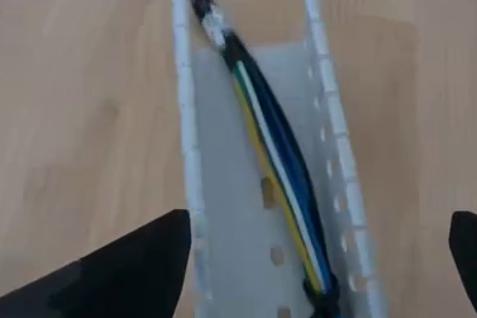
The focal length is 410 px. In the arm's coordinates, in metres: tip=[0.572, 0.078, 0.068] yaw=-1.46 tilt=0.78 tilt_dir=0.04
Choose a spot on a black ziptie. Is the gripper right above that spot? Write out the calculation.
Black ziptie: pixel (319, 302)
Spot straight below the gripper: (307, 260)
Gap right in the picture ≈ 0.004 m
Gap up in the picture ≈ -0.015 m
Picture right, in the arm's axes = (cos(yaw), sin(yaw)) = (cos(-1.46), sin(-1.46)) = (0.111, -0.994)
Picture up, in the arm's axes = (-sin(yaw), cos(yaw)) = (0.994, 0.111)
Move = gap right × picture right + gap up × picture up = 0.004 × (0.111, -0.994) + (-0.015) × (0.994, 0.111) = (-0.014, -0.006) m
New position = tip + move = (0.572, 0.078) + (-0.014, -0.006) = (0.558, 0.072) m
Length of the move = √((-0.014)² + (-0.006)²) = 0.015 m
Lined up (within 0.02 m)? 0.015 < 0.02, so yes
